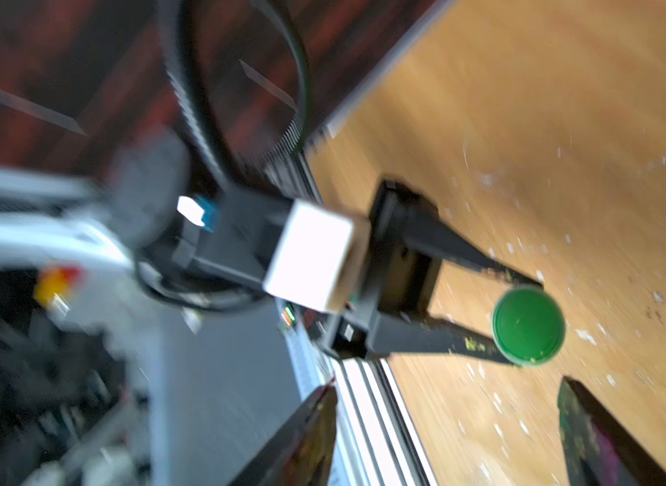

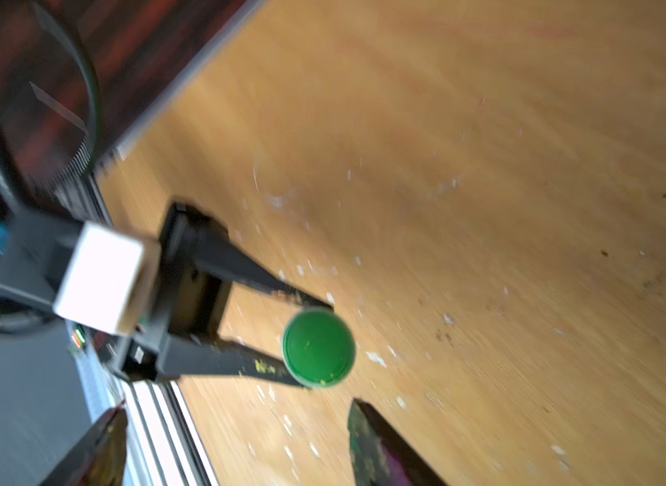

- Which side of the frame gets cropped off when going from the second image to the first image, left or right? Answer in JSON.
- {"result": "right"}
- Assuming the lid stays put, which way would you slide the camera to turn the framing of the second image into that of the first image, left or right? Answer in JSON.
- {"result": "left"}
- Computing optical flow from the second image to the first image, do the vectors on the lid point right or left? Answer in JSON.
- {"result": "right"}
